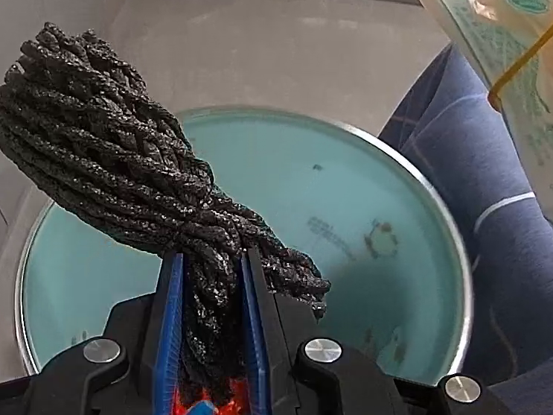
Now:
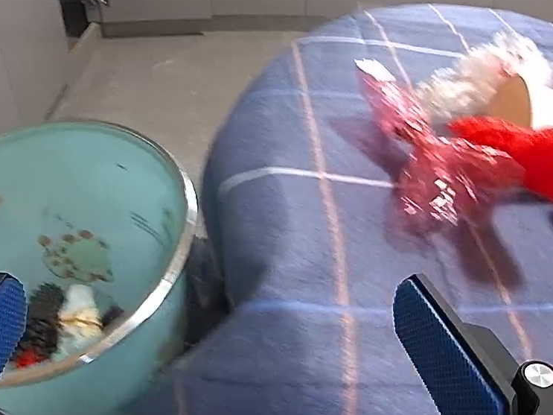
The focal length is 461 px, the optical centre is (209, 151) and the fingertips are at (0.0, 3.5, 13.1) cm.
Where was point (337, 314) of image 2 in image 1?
out of view
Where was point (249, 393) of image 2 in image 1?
out of view
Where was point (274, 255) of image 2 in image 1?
out of view
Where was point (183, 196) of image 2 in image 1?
[437, 215]
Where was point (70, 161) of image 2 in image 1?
[250, 155]
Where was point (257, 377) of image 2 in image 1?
out of view
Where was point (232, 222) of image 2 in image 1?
[517, 254]
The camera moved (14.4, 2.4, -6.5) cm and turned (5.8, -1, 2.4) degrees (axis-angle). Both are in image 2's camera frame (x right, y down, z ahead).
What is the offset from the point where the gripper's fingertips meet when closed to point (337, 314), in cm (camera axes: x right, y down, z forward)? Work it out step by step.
In image 1: out of view, so can't triangulate
Depth by eye ≈ 18.0 cm
Right of the camera ≈ 5.4 cm
Down from the camera ≈ 6.9 cm
Offset = (right, down, depth) − fingertips = (5.4, 6.9, 18.0) − (0.0, 3.5, 13.1) = (5.4, 3.4, 4.9) cm
Between the fingers? no
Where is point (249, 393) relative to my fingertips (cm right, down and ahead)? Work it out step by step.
In image 1: out of view, so can't triangulate
Depth by eye ≈ 17.2 cm
Right of the camera ≈ 1.7 cm
Down from the camera ≈ 10.0 cm
Offset = (right, down, depth) − fingertips = (1.7, 10.0, 17.2) − (0.0, 3.5, 13.1) = (1.7, 6.5, 4.1) cm
Between the fingers? no
